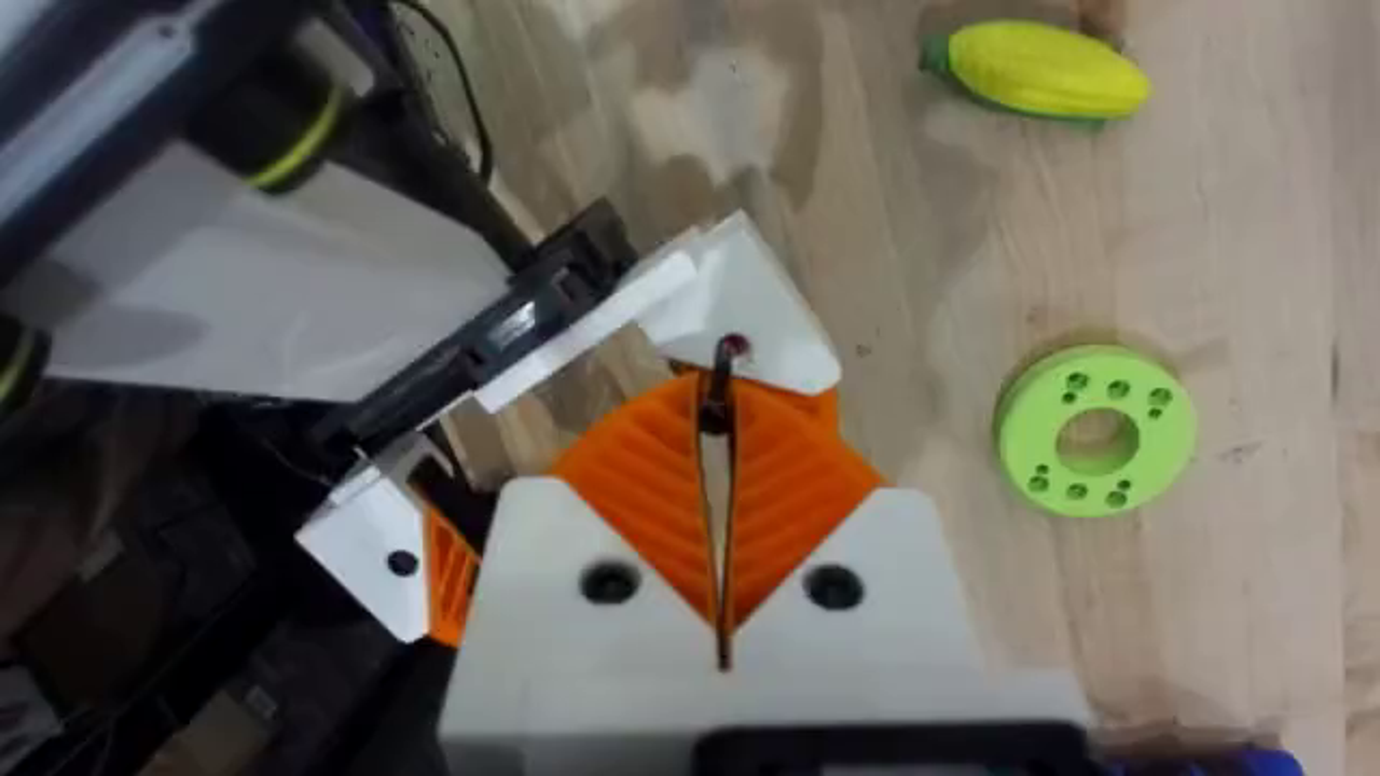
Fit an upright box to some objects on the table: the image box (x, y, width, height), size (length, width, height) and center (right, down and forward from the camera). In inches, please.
green plastic ring: [996, 345, 201, 172], [3.6, 3.4, 0.9], [7.7, 0.8, 15.3] in

